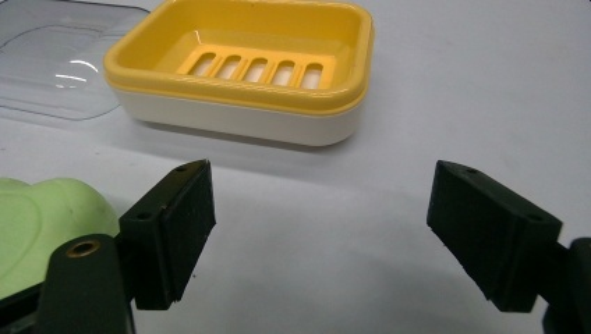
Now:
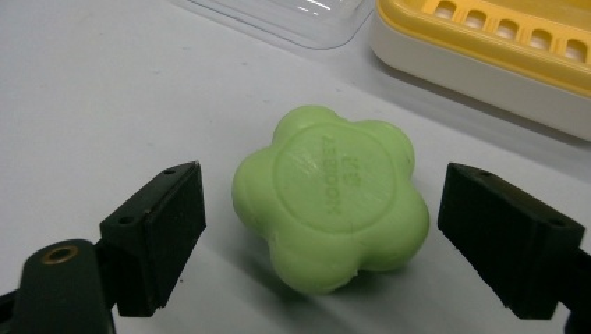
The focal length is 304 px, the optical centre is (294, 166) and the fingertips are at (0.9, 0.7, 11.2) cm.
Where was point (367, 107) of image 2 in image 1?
[121, 163]
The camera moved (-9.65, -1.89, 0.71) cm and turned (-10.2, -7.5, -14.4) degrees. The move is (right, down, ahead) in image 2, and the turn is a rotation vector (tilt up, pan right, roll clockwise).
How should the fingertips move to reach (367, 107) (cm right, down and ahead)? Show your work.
Match in image 1: (121, 163)
Lens distortion: small
Corrected for the turn = (121, 163) rotated by (10.2, 7.5, 14.4) degrees = (178, 73)
Parallax in x = 178 - 367 = -189 px
Pixels from centre = 178 - 294 = -116 px
Depth = (focal length * move right - pixels from centre * move ahead) / parallax = (304 * (-9.65) - (-116) * 0.71) / (-189) = (-2933.6 - (-82.36)) / (-189) = -2851.24 / (-189) = 15.1 cm
Right of the camera = (x - centre x) * depth / focal length = (367 - 294) * 15.1 / 304 = 3.6 cm
Down from the camera = (y - centre y) * depth / focal length = (107 - 166) * 15.1 / 304 = -2.9 cm
From the fingertips = (right, down, depth) - fingertips = (3.6, -2.9, 15.1) - (0.9, 0.7, 11.2) = (2.7, -3.6, 3.9) cm
Between the fingers? no
